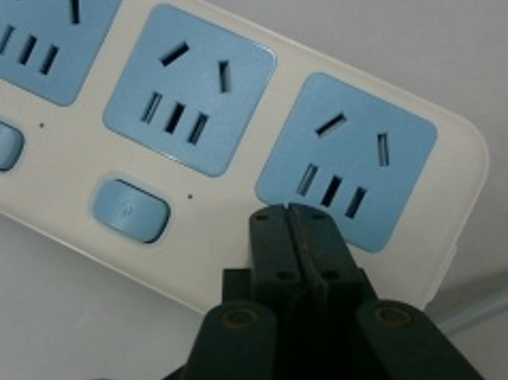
If this image were shown on a transparent display and viewed from its front, is the end socket at [346, 159] to the right or left of the power strip at [65, 212]? -> right
Suppose the right side of the image were blacked out. Would the power strip at [65, 212] be hidden? -> no
